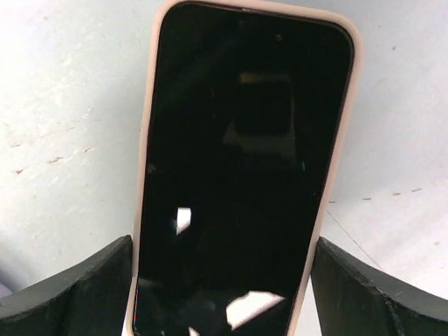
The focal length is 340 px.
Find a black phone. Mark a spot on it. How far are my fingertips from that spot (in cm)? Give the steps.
Where the fingertips would meet: pixel (222, 243), depth ≈ 14.9 cm
Black phone: pixel (249, 95), depth ≈ 12.6 cm
Ahead = object depth - fingertip depth = 12.6 - 14.9 = -2.3 cm
Right of the fingertips ≈ 1.0 cm
Down from the fingertips ≈ -5.7 cm
Straight-line distance = √(ahead² + right² + down²) = √((-2.3)² + 1.0² + (-5.7)²) = 6.2 cm
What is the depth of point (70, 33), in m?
0.12
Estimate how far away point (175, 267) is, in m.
0.14
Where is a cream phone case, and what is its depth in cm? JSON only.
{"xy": [319, 17], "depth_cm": 11.9}
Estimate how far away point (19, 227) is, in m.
0.15
